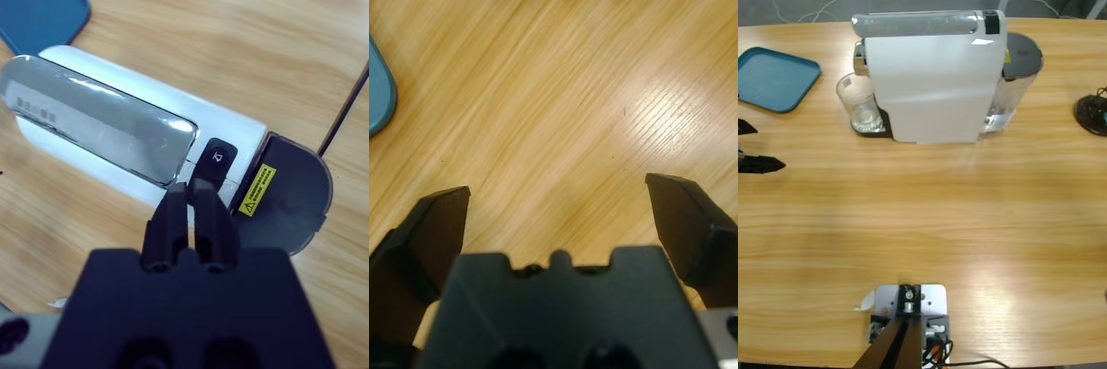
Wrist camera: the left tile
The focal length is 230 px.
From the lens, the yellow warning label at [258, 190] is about 19.7 centimeters away.
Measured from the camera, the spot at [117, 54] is 41.5 centimeters away.
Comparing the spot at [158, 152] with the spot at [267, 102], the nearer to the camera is the spot at [158, 152].
